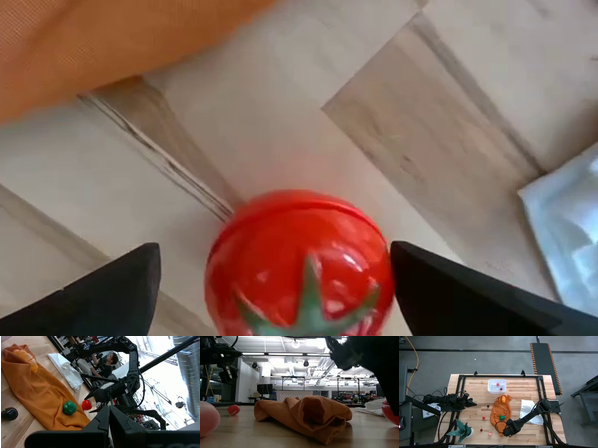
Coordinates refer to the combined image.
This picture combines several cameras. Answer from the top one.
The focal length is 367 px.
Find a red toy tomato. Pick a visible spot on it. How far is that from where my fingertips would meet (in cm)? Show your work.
Where the fingertips would meet: at (280, 256), depth: about 10.9 cm
Red toy tomato: at (300, 286), depth: about 8.8 cm
Forward = object depth - fingertip depth = 8.8 - 10.9 = -2.1 cm
Right of the fingertips: about 0.3 cm
Down from the fingertips: about 0.4 cm
Straight-line distance = sqrt(forward^2 + right^2 + down^2) = sqrt((-2.1)^2 + 0.3^2 + 0.4^2) = 2.2 cm
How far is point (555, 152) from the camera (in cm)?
12.9
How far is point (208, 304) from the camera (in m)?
0.102
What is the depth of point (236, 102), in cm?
11.5
